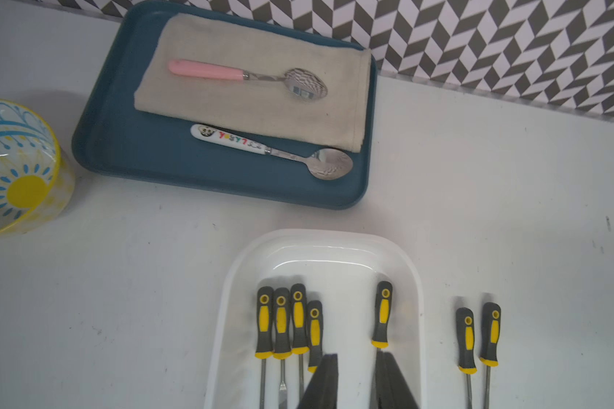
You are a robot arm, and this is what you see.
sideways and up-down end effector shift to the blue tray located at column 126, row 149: left 25 centimetres; up 3 centimetres
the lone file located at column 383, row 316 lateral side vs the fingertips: right
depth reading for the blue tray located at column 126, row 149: 28 centimetres
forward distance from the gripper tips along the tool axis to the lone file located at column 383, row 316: 12 centimetres
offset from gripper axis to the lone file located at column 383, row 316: right 5 centimetres; down 11 centimetres
